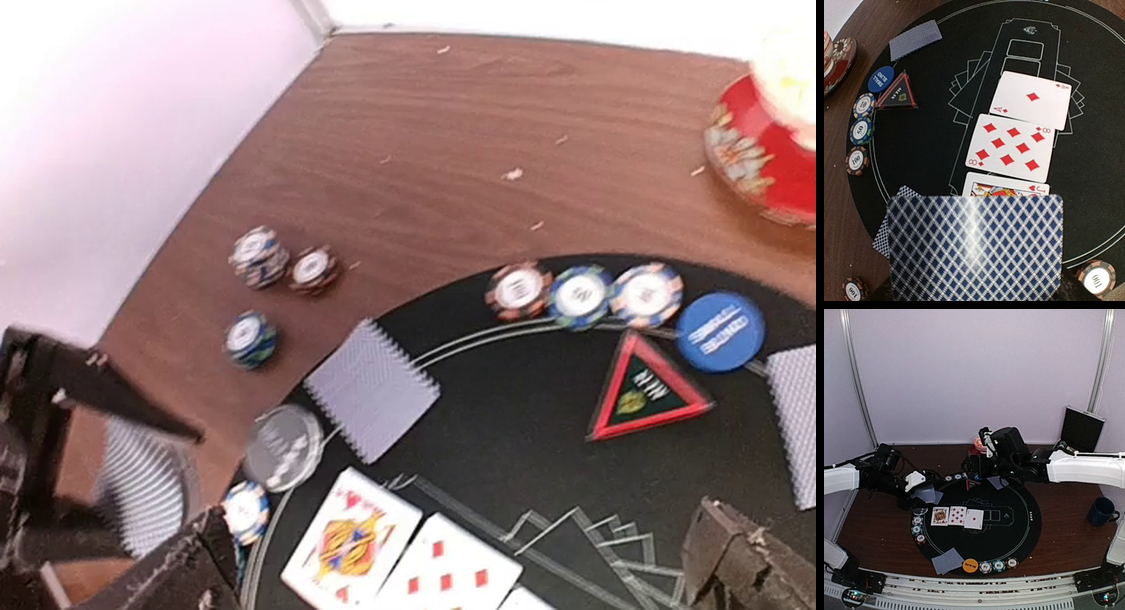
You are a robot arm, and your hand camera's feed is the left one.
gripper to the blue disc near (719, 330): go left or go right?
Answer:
right
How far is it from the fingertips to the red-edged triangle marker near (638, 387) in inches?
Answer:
8.5 inches
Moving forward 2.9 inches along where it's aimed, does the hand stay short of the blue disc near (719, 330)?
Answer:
yes
